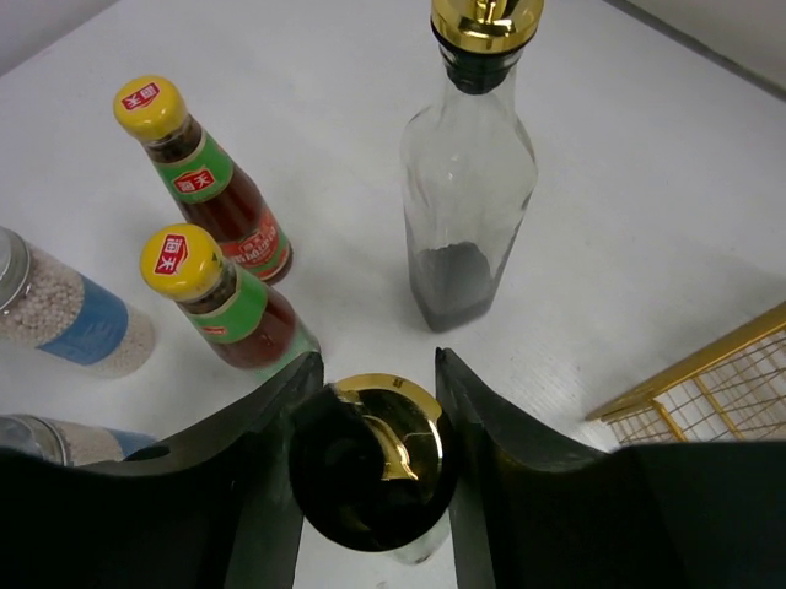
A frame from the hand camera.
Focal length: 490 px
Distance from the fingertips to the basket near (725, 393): 31 centimeters.
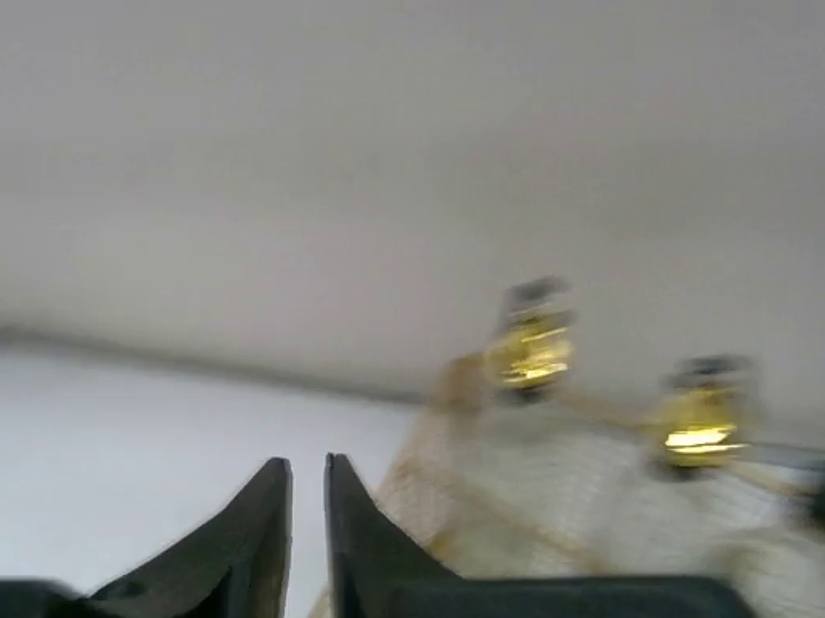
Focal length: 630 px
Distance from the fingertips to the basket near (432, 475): 29 centimeters.
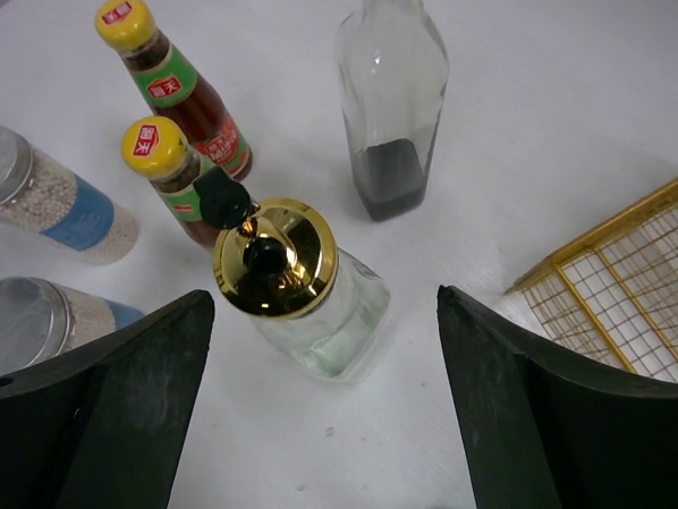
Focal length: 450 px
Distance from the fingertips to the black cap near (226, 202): 7 centimeters.
